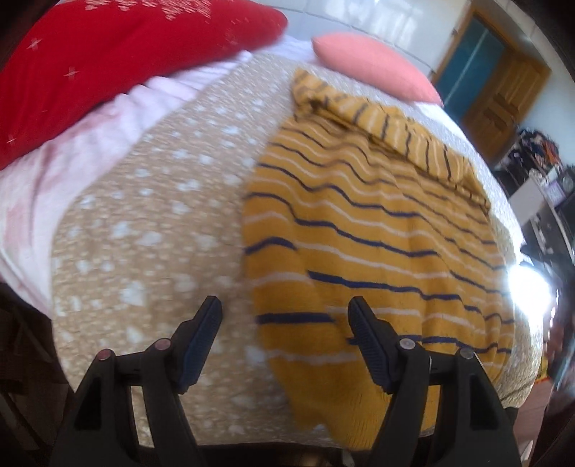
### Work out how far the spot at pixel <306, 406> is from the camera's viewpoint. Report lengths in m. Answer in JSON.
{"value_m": 0.099}

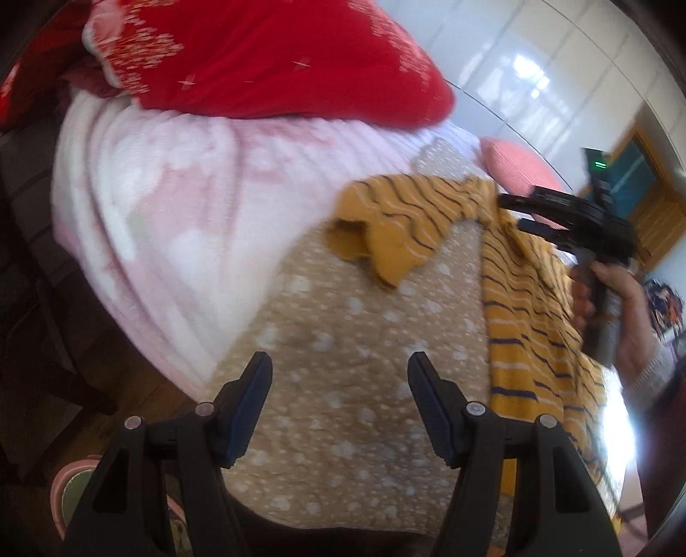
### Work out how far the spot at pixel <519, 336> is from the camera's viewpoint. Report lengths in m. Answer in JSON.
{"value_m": 0.184}

